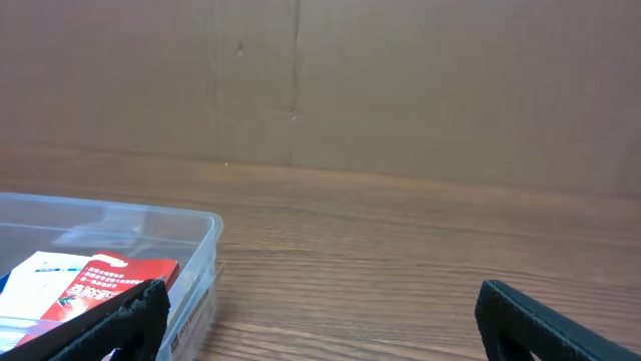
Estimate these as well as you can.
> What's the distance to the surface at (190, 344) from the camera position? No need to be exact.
253 millimeters
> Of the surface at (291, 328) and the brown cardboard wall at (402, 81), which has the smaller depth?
The surface at (291, 328)
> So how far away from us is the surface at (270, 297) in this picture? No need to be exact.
341 millimeters
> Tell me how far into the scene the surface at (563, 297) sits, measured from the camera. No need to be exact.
359 millimeters
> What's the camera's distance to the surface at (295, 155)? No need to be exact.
643 millimeters
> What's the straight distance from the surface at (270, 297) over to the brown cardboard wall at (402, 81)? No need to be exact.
423 millimeters
